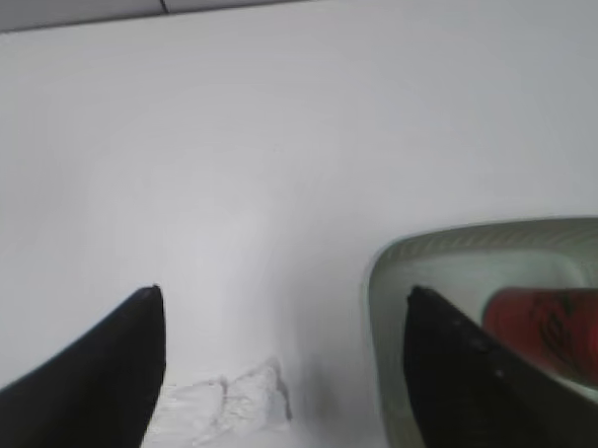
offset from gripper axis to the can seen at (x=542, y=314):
Right by 17 cm, down by 12 cm
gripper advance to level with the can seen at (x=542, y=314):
18 cm
